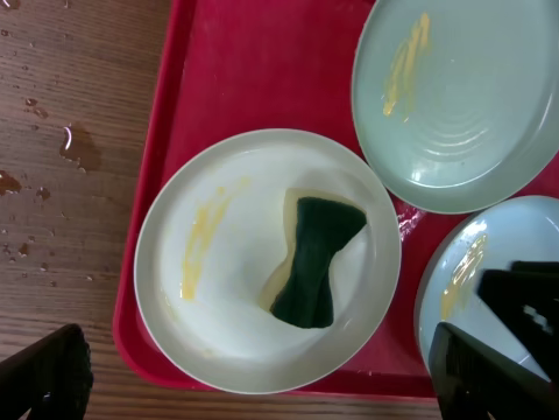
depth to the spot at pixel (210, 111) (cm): 24.6
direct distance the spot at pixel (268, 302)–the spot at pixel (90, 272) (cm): 12.5
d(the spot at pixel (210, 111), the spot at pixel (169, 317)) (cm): 14.3
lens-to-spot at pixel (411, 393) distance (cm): 32.4
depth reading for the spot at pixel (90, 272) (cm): 24.4
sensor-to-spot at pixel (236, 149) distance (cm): 24.7
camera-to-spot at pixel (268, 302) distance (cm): 27.9
